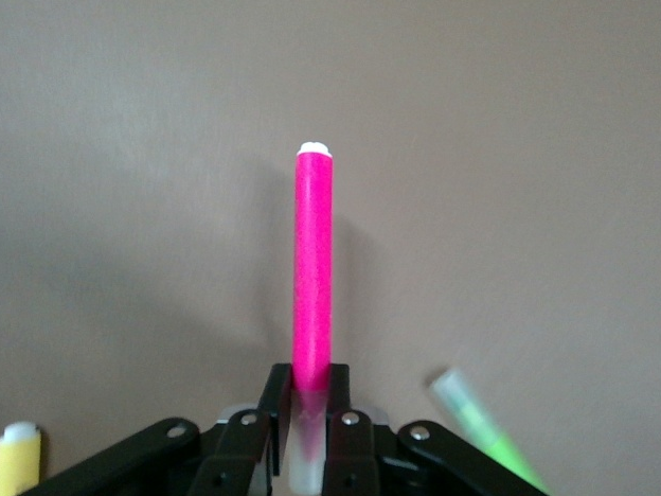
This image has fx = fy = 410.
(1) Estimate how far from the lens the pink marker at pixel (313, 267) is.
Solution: Approximately 15.4 centimetres.
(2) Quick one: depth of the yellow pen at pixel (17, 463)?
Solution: The yellow pen at pixel (17, 463) sits about 18.5 centimetres away.
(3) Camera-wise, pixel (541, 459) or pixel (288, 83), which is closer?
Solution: It's pixel (541, 459).
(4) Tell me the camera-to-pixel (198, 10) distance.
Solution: Around 24.3 centimetres.
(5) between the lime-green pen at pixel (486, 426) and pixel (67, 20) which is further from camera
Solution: Probably pixel (67, 20).
